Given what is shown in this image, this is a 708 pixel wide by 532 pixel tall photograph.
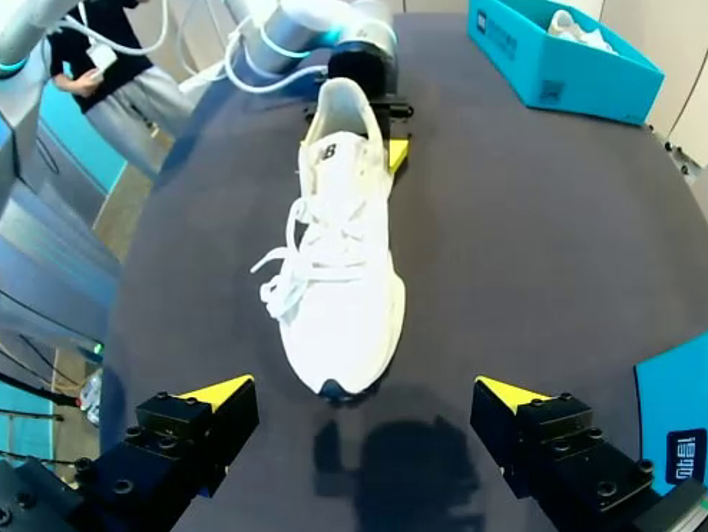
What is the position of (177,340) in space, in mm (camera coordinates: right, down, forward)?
(-202, 83, 293)

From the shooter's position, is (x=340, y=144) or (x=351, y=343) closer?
(x=351, y=343)

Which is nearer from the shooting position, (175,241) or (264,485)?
(264,485)

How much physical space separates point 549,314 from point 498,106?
0.34 m

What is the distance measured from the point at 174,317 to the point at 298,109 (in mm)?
368

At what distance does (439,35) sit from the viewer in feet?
1.80

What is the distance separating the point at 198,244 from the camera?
0.35 meters

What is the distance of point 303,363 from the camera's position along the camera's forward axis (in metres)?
0.21

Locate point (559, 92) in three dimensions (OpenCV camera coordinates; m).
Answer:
(0.326, -0.283, 0.341)

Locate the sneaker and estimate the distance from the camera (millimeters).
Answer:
[346,237], 222 millimeters

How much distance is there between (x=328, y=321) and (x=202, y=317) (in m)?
0.17

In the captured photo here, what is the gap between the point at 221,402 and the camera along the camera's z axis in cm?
8.8

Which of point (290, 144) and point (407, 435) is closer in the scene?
point (407, 435)

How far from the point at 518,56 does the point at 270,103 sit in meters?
0.44

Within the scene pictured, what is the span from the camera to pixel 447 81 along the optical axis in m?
0.44

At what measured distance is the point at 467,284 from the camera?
27.3 cm

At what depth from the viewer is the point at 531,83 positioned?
0.35 m

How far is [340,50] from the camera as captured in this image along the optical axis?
0.28 metres
